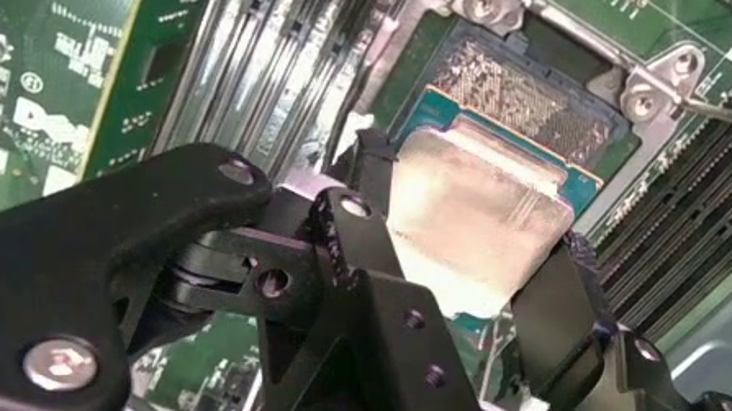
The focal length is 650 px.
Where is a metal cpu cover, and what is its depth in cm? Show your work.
Pixel: (478, 212)
Edges: (399, 157), (535, 267)
Apparent size = sqrt((535 - 399)**2 + (267 - 157)**2) = 175 px
True size ~ 4.0 cm
Distance from the camera = focal length * true size / apparent size = 650 * 4.0 / 175 = 14.9 cm
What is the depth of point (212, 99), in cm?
16.3
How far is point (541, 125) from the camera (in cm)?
16.2
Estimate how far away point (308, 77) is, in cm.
16.0
